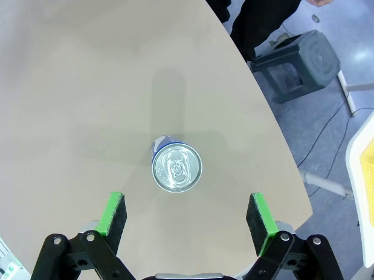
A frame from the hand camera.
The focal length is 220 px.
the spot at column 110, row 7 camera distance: 12.2 inches.
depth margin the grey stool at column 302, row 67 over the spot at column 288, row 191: 20.3 inches.
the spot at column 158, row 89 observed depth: 13.3 inches.
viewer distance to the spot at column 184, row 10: 13.1 inches.
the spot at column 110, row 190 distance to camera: 13.3 inches.
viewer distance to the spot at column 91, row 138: 12.8 inches.
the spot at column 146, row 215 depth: 13.8 inches.
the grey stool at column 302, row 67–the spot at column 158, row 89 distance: 34.4 inches.
